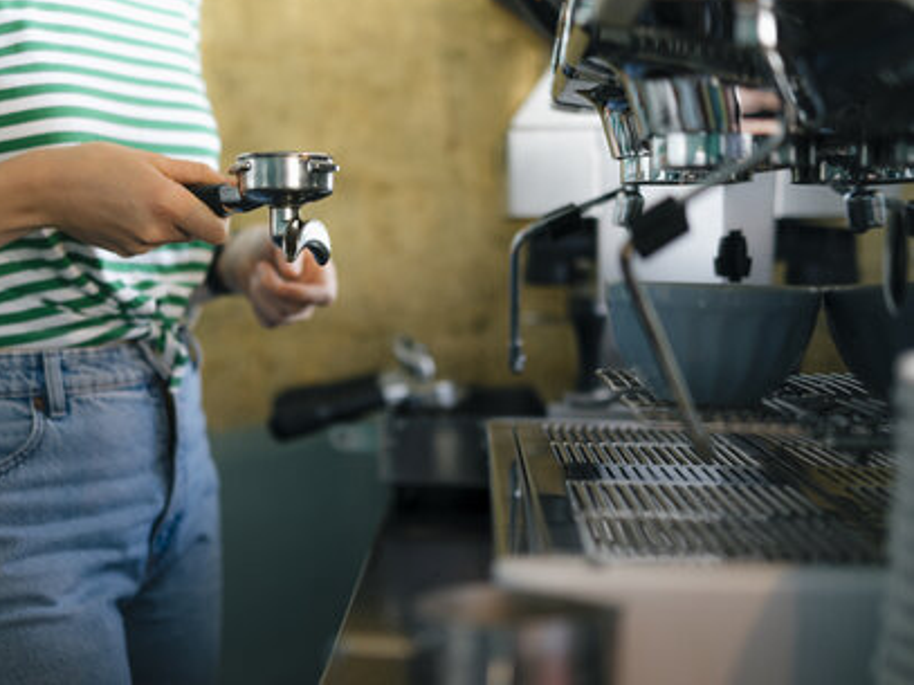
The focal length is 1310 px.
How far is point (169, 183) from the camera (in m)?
0.920
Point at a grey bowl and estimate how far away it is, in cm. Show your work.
Location: (719, 338)
Edge pixels: (614, 335), (809, 338)
Apparent size = √((809 − 614)² + (338 − 335)²) = 195 px
Real size ≈ 13.4 cm
Depth = focal length × real size ÷ apparent size = 1310 × 13.4 ÷ 195 = 90.0 cm
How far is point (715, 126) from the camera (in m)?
0.799
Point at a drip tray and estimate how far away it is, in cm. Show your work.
Location: (688, 497)
Edge pixels: (495, 483), (885, 510)
Apparent size = √((885 − 495)² + (510 − 483)²) = 391 px
Real size ≈ 24.5 cm
Depth = focal length × real size ÷ apparent size = 1310 × 24.5 ÷ 391 = 82.1 cm
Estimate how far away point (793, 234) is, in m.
1.045
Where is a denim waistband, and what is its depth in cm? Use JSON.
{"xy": [3, 376], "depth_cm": 97.4}
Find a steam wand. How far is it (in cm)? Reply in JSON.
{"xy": [674, 225], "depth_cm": 77.2}
